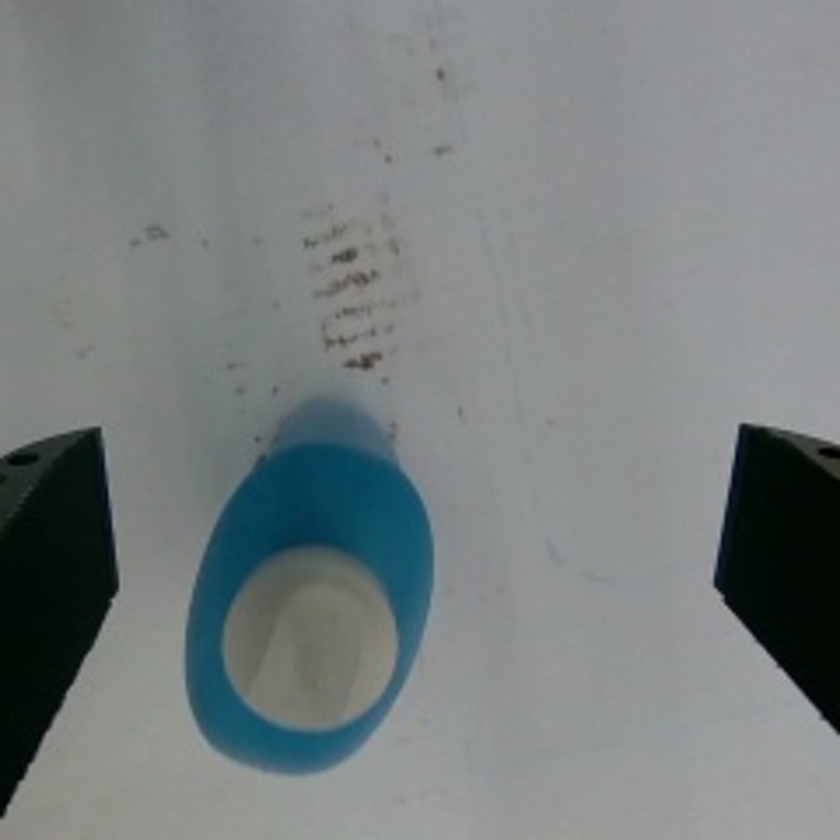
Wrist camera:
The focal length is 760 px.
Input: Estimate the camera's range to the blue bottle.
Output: The distance between the lens and the blue bottle is 13.6 cm.
